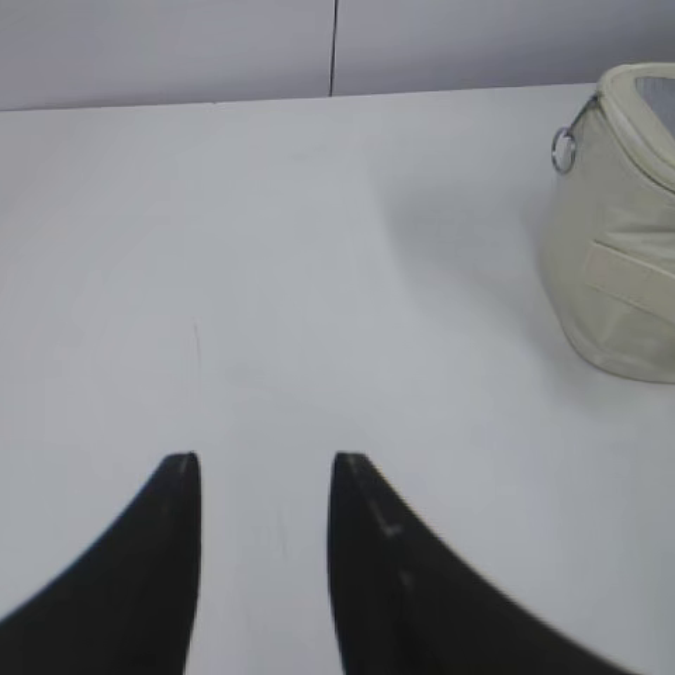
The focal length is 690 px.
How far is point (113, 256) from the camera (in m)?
0.554
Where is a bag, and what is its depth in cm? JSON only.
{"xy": [620, 238], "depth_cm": 40.4}
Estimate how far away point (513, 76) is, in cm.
76.4
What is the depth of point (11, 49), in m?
0.691
